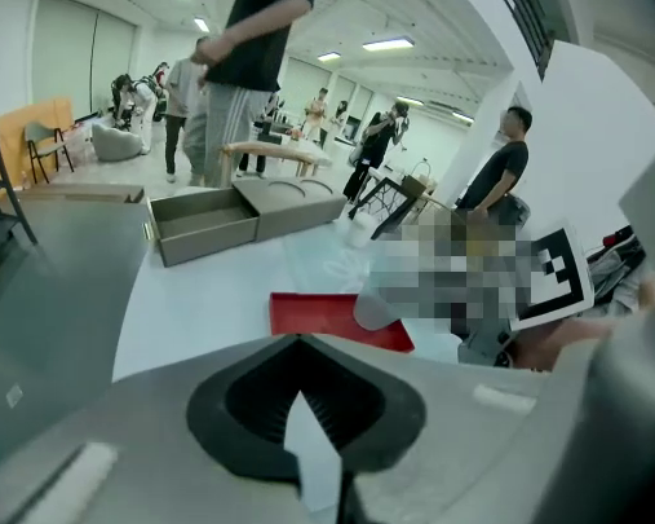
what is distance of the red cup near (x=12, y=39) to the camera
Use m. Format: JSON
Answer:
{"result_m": null}
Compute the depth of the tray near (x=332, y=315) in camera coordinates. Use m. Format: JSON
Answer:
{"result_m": 0.278}
